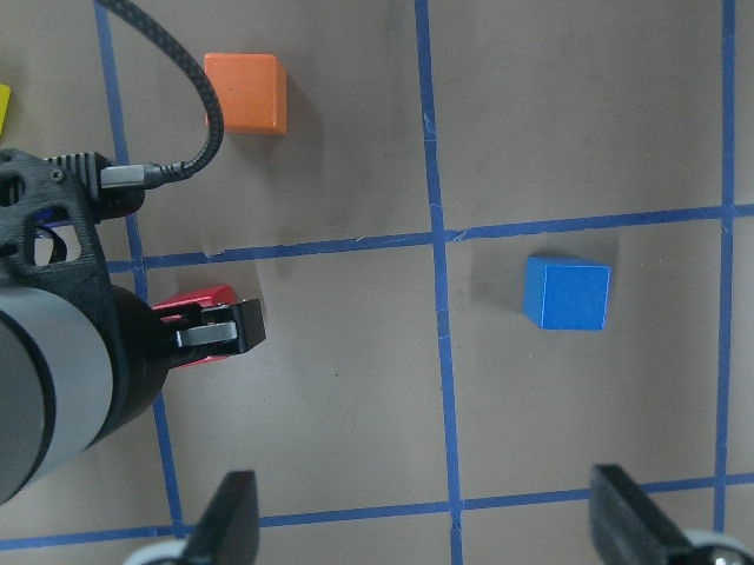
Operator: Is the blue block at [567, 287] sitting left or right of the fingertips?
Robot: right
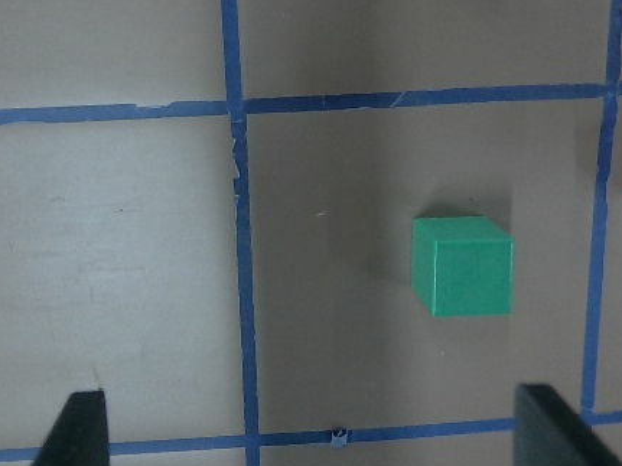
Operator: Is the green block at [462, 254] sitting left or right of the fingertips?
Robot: right
